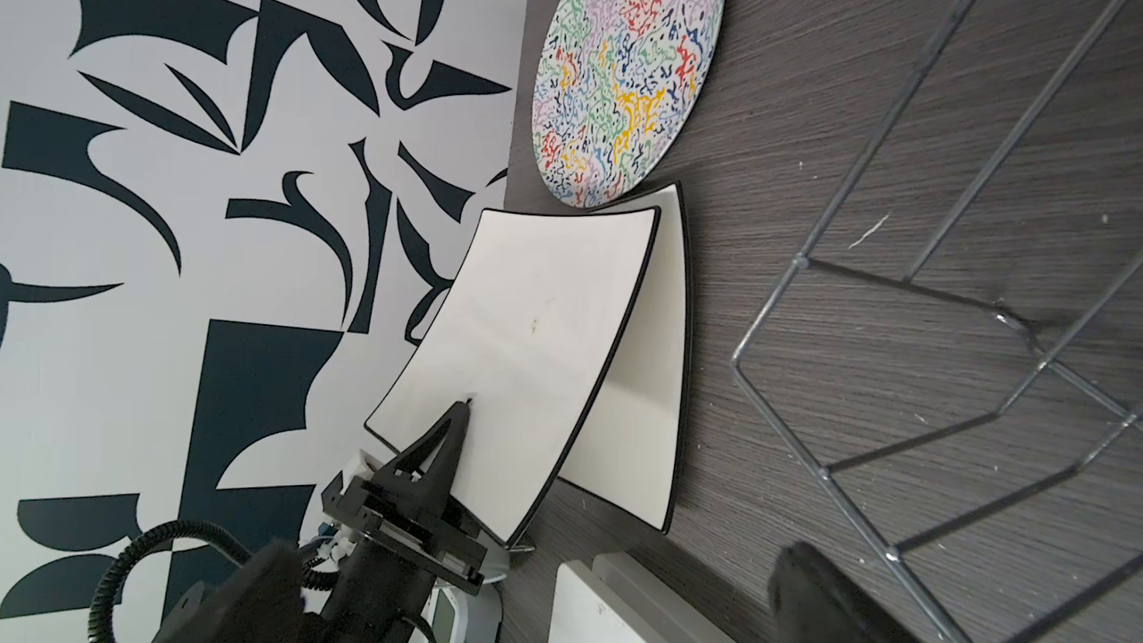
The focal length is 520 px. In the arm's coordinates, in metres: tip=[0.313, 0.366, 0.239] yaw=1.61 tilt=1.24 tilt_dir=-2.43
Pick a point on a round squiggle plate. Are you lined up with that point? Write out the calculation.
Round squiggle plate: at (633, 33)
Going straight down, the gripper lands at: (1046, 519)
Gap right in the image ~ -0.170 m
Gap up in the image ~ 0.351 m
Image right, in the arm's axes = (cos(yaw), sin(yaw)) = (cos(1.61), sin(1.61)) = (-0.039, 0.999)
Image up, in the arm's axes = (-sin(yaw), cos(yaw)) = (-0.999, -0.039)
Move = gap right * image right + gap up * image up = -0.170 * (-0.039, 0.999) + 0.351 * (-0.999, -0.039) = (-0.344, -0.184) m
New position = tip + move = (0.313, 0.366) + (-0.344, -0.184) = (-0.031, 0.182) m
Distance to move = sqrt((-0.344)**2 + (-0.184)**2) = 0.390 m
Lined up (within 0.02 m)? 0.390 >= 0.02, so no
